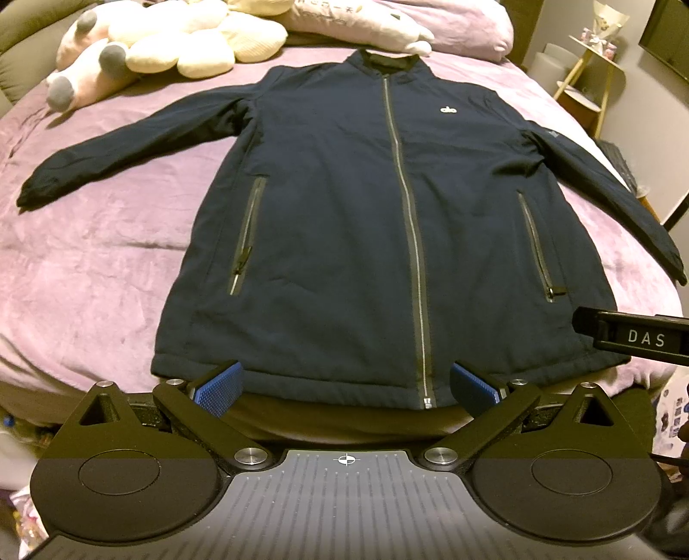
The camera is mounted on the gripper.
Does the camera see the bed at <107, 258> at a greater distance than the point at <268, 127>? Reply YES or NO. NO
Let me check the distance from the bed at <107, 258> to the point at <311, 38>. 0.807 m
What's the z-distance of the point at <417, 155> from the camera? 0.357 m
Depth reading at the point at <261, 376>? 0.179 m
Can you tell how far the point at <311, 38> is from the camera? 0.707 m
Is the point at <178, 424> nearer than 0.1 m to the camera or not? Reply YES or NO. YES
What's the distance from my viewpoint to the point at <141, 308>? 0.263 m
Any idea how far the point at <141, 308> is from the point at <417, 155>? 0.346 m
